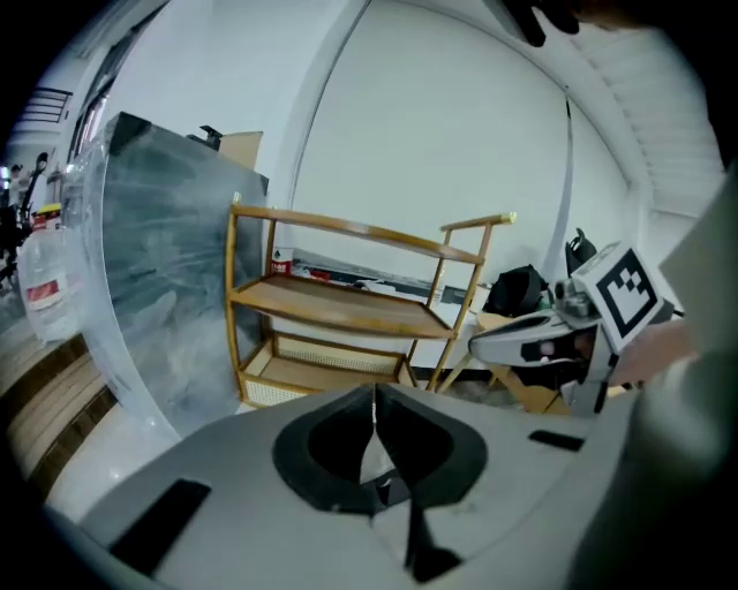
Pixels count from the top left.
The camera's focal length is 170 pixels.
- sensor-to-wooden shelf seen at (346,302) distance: 57.2 centimetres.
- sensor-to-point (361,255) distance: 80.9 centimetres.
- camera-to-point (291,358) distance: 75.5 centimetres.
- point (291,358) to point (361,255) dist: 59.6 centimetres.
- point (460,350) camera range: 80.5 centimetres.
